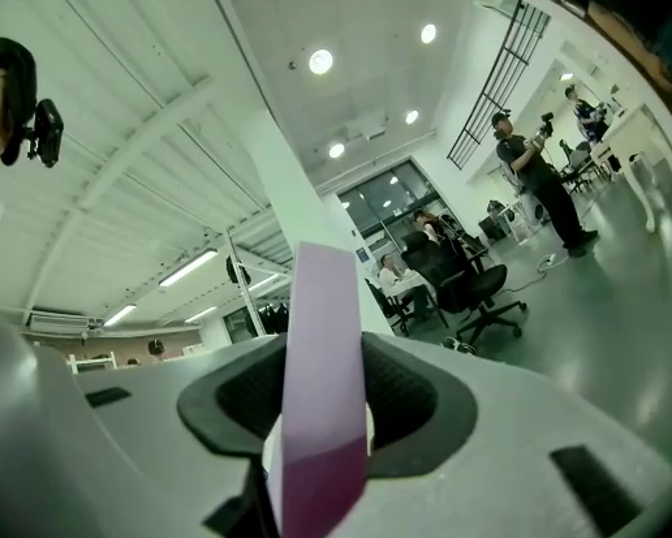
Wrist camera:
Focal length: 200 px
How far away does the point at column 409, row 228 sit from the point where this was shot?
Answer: 635.9cm.
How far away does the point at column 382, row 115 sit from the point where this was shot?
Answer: 523.7cm.
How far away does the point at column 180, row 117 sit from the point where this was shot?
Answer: 90.2cm.
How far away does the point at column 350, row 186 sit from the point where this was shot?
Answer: 668.7cm.
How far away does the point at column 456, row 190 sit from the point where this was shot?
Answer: 582.9cm.
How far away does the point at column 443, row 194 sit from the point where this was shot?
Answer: 595.0cm.
